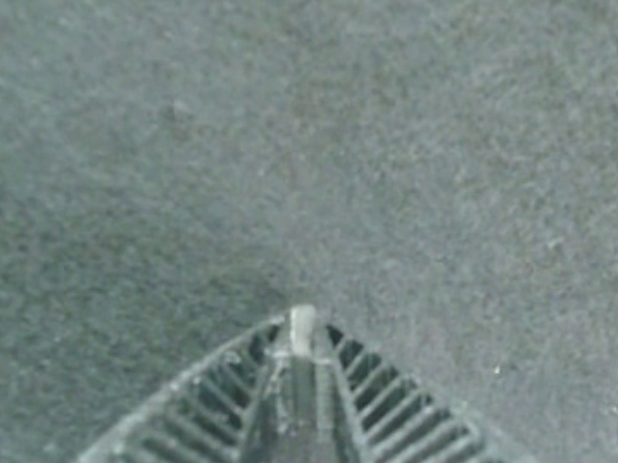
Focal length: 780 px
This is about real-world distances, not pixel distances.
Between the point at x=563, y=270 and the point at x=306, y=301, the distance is 4.3cm.
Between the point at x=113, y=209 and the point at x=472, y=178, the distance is 5.8cm.
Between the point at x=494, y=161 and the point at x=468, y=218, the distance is 1.0cm.
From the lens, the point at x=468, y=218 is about 12.8cm away.
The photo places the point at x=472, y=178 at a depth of 12.8cm.
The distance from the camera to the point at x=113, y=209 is 12.7cm.
